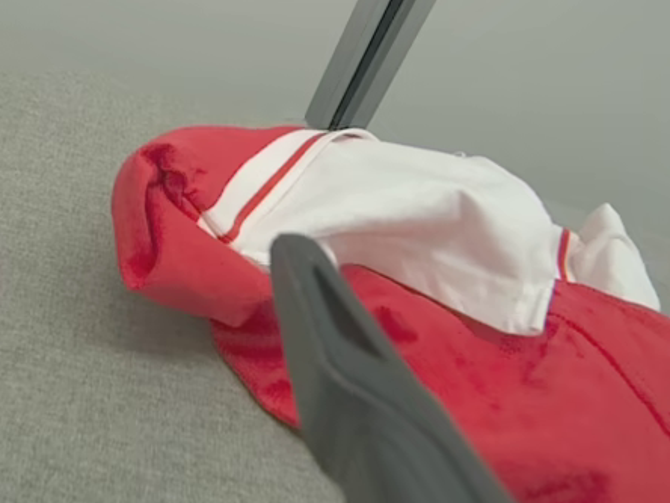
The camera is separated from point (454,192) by 28 centimeters.
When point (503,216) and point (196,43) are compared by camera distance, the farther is point (196,43).
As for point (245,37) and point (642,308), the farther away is point (245,37).
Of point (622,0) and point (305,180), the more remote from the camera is point (622,0).
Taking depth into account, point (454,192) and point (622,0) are 59 centimeters apart.
